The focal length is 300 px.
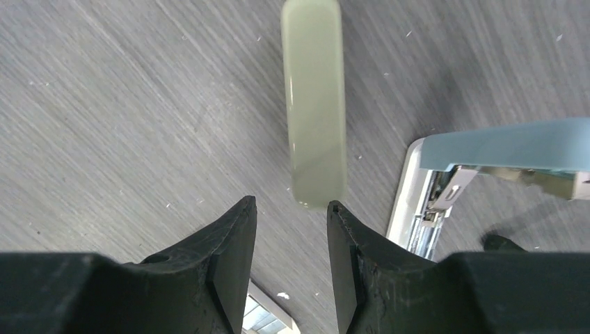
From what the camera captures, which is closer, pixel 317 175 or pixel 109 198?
pixel 317 175

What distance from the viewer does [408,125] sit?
0.192 m

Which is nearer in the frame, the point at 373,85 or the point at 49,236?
the point at 373,85

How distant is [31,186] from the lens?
203mm

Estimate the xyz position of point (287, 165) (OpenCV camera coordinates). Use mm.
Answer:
(-6, -1, 201)

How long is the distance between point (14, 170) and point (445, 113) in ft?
0.931

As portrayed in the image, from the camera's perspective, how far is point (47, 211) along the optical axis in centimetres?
21.1

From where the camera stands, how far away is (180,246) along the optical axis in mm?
84

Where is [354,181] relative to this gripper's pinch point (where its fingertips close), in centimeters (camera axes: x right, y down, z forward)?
(4.3, -0.7, 5.8)

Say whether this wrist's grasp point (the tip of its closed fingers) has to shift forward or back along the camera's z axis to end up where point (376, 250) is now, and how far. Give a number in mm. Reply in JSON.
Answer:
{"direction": "back", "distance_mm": 70}

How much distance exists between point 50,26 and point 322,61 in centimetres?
15.5

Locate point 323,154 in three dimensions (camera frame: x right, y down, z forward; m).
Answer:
(0.013, -0.006, 0.147)

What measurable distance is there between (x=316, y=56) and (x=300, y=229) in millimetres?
130

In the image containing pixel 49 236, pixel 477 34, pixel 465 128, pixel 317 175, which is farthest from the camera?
pixel 49 236

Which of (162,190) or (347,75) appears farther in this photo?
(162,190)

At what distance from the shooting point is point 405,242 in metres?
0.207

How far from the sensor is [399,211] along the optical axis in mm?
206

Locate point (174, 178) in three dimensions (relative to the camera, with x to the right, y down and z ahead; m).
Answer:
(-0.082, 0.007, 0.203)

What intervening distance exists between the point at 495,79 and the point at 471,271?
0.630 ft

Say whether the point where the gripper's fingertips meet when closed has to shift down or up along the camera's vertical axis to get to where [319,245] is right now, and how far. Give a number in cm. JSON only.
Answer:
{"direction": "down", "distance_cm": 4.2}

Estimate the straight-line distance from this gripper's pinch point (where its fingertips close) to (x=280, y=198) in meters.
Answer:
0.062

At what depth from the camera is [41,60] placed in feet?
0.564

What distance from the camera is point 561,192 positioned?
0.096 metres

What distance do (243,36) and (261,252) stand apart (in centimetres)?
15.1

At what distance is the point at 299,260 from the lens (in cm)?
23.2

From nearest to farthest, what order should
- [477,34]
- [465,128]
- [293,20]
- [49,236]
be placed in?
[293,20], [477,34], [465,128], [49,236]

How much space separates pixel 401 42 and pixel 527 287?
168mm
